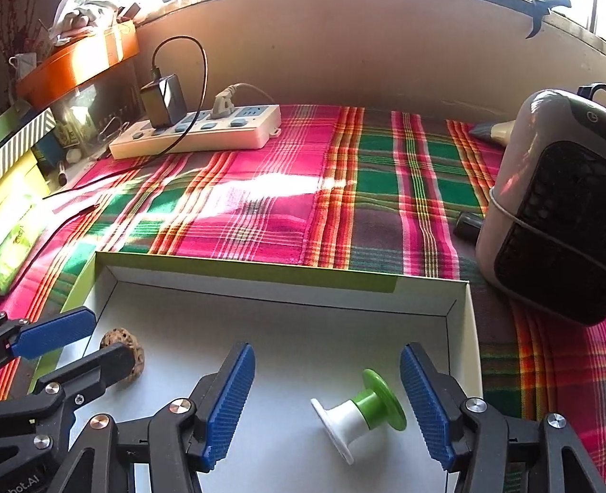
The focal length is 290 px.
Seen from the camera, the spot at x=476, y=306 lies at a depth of 15.7 cm.
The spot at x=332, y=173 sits 26.3 cm from the camera.
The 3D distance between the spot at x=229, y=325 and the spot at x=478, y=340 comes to 14.8 cm.
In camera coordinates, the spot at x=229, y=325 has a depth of 16.4 cm.
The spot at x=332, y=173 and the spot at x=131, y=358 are 21.8 cm apart.
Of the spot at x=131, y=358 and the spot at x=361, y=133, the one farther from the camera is the spot at x=361, y=133.
